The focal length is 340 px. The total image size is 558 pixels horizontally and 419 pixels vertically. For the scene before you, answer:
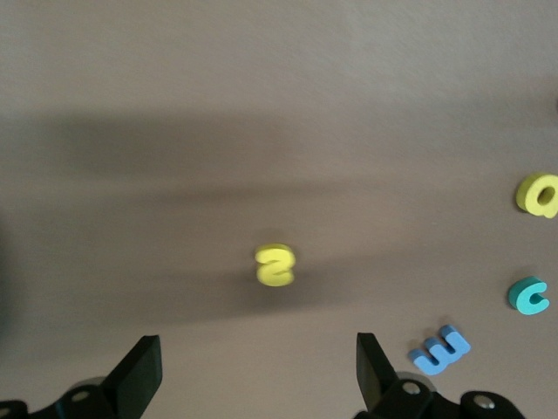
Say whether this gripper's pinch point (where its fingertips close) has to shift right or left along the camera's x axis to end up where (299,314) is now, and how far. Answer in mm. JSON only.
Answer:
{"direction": "right", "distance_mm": 22}

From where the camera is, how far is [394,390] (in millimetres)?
104

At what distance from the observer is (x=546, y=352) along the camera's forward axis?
24.0 centimetres

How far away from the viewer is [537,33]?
0.17 meters

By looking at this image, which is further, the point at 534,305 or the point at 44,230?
the point at 534,305

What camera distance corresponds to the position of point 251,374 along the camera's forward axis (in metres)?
0.23

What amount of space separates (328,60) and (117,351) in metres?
0.21

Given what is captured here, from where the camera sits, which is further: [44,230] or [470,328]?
[470,328]

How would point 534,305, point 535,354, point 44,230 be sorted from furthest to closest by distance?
point 535,354
point 534,305
point 44,230

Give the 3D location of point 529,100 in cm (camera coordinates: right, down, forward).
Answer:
(13.1, -5.9, 17.7)

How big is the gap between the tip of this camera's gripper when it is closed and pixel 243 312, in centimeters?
4.8

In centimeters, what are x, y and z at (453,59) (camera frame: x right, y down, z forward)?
(8.6, -7.6, 16.7)

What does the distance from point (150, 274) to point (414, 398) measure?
0.15m

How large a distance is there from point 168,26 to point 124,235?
0.11 meters

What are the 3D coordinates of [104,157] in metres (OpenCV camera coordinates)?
(-0.091, -0.028, 0.171)

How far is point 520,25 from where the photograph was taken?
164 mm

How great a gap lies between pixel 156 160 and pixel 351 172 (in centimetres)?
10.3

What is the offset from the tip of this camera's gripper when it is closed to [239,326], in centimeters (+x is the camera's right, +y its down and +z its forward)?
(-1.7, 1.0, 5.0)

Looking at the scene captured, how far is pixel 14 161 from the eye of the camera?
16.8 centimetres

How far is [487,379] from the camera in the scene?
0.25m

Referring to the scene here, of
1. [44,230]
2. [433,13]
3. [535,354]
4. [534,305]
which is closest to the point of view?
[433,13]

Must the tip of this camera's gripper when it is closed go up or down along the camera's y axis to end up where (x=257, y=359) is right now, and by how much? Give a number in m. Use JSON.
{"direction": "down", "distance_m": 0.035}

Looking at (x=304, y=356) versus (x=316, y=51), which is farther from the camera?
(x=304, y=356)

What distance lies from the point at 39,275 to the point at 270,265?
0.433ft

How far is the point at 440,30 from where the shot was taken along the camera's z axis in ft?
0.53

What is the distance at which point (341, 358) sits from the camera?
9.02 inches

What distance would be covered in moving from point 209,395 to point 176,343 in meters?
0.05
